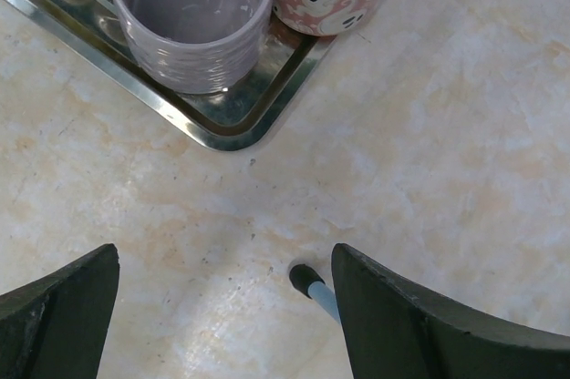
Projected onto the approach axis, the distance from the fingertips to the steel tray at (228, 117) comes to 16 centimetres.
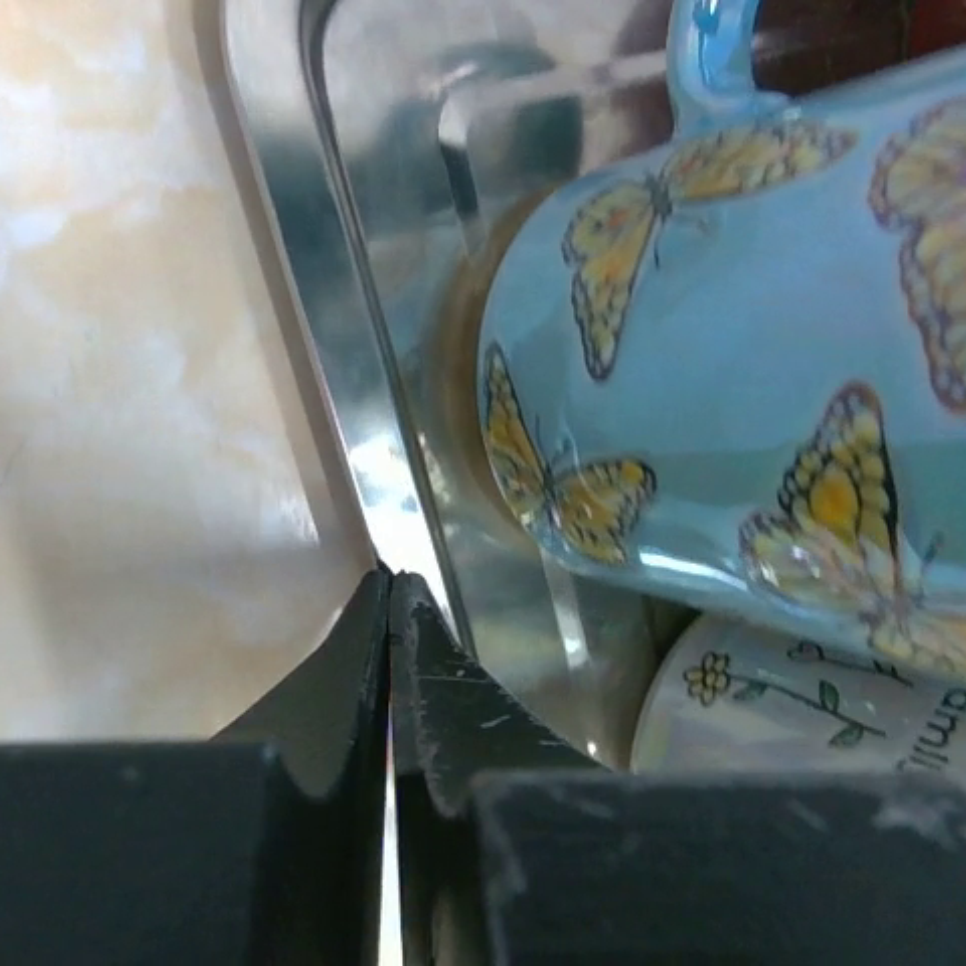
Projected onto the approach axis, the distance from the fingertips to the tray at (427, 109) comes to 7 centimetres.
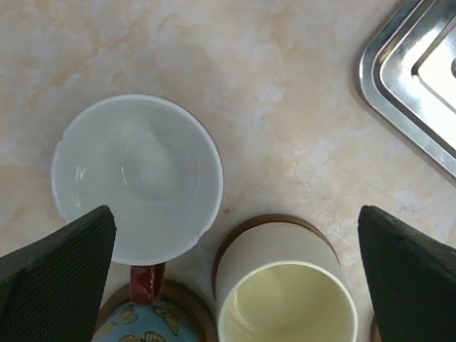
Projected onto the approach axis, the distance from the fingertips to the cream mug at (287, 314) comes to 5 centimetres.
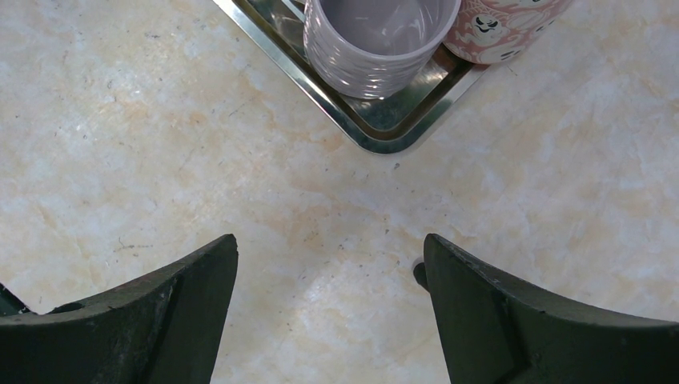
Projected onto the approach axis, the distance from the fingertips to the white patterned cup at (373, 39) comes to 20 centimetres.
